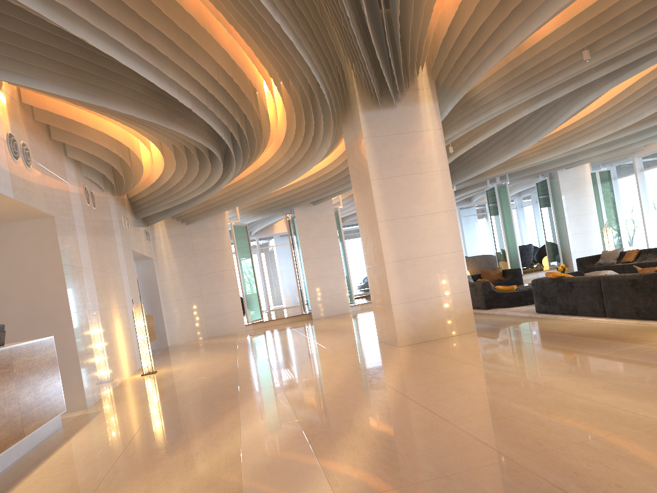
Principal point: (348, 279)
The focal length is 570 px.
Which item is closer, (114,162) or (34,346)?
(34,346)

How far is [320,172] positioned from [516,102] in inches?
250

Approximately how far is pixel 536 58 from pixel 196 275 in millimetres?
12165

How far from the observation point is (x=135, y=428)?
228 inches

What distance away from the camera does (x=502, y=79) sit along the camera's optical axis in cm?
905

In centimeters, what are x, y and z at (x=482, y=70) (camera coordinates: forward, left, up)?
(759, -180, 278)

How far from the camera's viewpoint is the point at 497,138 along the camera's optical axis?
1408 centimetres

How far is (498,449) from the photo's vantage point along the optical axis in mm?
3383

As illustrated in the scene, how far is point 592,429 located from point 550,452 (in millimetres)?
431

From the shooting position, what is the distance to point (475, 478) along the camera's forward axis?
3.01 m

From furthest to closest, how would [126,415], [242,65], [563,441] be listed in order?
[242,65] → [126,415] → [563,441]

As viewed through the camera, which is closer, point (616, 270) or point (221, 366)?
point (221, 366)

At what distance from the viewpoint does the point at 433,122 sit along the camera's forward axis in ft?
28.2

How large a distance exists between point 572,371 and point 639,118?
9974mm

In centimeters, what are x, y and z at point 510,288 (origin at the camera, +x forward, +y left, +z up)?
(1142, -325, -18)

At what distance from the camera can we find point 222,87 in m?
7.62

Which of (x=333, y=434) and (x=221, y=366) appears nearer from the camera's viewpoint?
(x=333, y=434)

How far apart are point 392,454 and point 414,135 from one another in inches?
234

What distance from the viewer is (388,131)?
27.8 ft

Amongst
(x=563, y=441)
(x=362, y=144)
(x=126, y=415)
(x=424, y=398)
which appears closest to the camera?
(x=563, y=441)

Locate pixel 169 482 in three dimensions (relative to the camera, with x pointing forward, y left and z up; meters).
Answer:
(3.83, 1.21, -1.37)

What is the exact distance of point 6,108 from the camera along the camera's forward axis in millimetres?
6451

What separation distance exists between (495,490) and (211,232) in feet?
51.7
